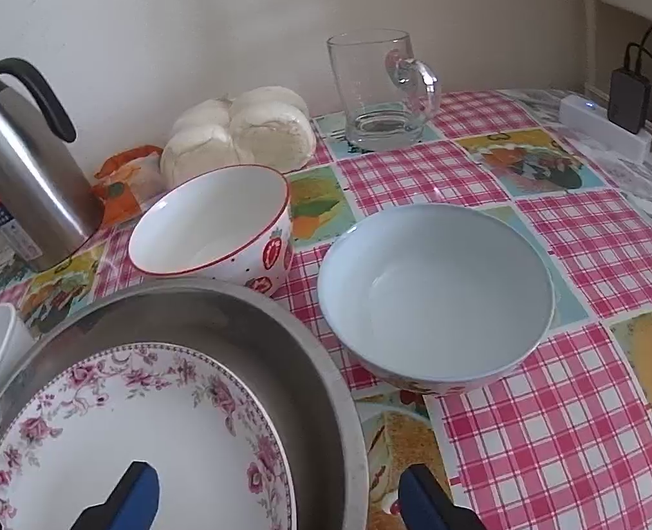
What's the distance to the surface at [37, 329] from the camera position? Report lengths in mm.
305mm

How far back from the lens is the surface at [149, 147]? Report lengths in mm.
446mm

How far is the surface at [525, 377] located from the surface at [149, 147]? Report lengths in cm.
46.2cm

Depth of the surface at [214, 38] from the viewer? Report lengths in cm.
43.5cm

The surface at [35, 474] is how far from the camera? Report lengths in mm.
152mm

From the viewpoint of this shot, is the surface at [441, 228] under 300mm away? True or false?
true

